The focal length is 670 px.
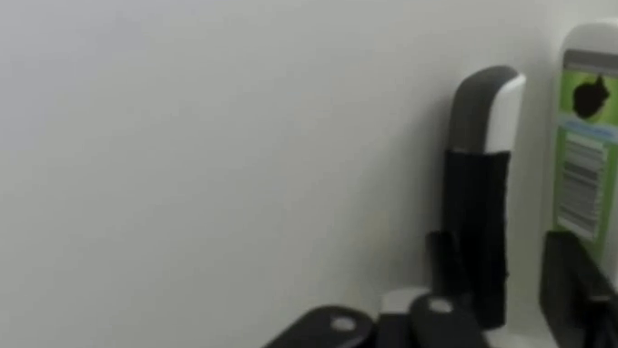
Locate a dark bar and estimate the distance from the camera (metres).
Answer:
(476, 201), 0.165 metres

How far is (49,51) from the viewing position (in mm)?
132

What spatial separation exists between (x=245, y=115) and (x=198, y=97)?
1.1 centimetres

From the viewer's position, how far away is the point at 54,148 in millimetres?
135

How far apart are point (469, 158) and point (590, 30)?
0.048 meters

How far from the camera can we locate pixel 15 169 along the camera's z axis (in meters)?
0.132

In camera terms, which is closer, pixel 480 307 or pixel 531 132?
pixel 480 307

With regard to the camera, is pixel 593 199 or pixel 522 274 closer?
pixel 593 199

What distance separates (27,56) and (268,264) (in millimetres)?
67

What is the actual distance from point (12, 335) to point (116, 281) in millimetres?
22

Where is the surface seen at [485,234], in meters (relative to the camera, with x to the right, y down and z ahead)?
(0.045, 0.015, 0.166)

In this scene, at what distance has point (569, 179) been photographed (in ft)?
0.602

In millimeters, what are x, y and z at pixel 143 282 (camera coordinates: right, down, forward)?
(-35, 23, 147)

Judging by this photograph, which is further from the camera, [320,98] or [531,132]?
[531,132]

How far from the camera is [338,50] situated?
158mm

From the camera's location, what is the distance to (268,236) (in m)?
0.158

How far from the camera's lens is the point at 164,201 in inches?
5.74

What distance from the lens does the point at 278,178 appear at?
0.514ft
